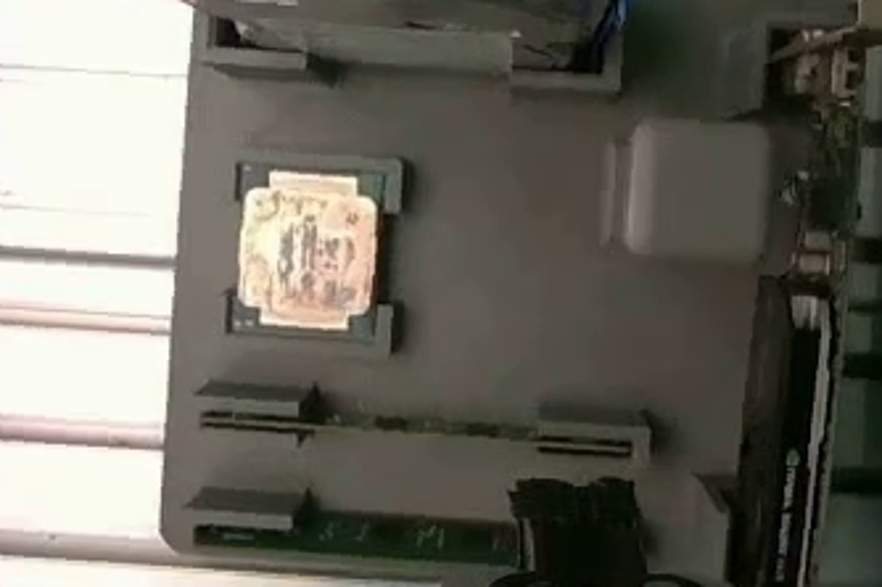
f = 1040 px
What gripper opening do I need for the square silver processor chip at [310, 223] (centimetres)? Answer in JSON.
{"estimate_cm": 4.3}

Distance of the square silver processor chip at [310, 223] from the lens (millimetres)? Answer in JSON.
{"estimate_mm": 332}

